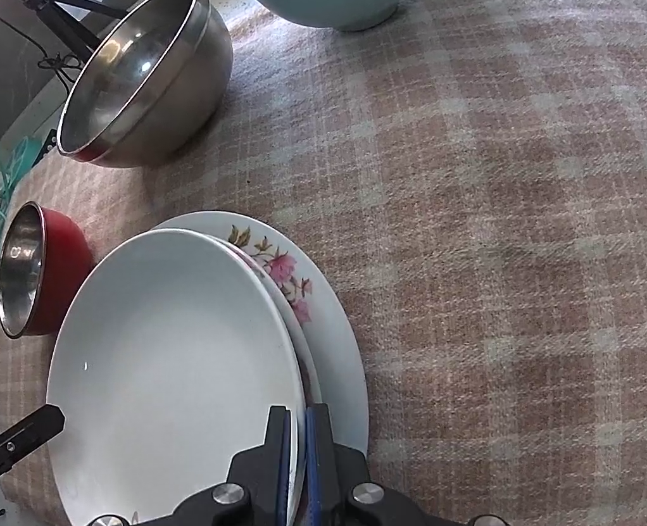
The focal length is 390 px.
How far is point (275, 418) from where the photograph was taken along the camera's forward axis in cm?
10.8

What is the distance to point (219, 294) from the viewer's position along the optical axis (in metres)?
0.165

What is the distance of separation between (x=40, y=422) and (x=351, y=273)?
0.191 m

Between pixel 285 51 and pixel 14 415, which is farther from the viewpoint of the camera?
pixel 14 415

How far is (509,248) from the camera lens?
15.4 centimetres

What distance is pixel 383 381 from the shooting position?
16.2cm

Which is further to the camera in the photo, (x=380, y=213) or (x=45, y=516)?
(x=45, y=516)

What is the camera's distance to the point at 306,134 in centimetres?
21.5

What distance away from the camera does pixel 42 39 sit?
1.300 feet

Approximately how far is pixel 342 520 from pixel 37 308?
25.9 cm

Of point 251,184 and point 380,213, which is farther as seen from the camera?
point 251,184

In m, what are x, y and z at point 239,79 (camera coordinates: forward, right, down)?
(0.256, -0.057, -0.134)

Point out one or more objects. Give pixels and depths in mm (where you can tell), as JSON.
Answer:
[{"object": "red-sided steel bowl", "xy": [42, 269], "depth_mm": 220}, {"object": "flower-patterned plate", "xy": [333, 320], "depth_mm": 152}, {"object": "larger steel bowl", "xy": [143, 80]}, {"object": "plain white deep plate", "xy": [175, 371], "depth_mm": 177}]

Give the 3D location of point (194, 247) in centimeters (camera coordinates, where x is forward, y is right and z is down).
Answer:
(16.2, -5.5, -0.7)

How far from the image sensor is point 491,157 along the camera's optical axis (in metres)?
0.167

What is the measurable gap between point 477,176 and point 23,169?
2.113ft

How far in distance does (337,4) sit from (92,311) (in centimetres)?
21.8

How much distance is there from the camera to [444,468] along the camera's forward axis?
0.140 m
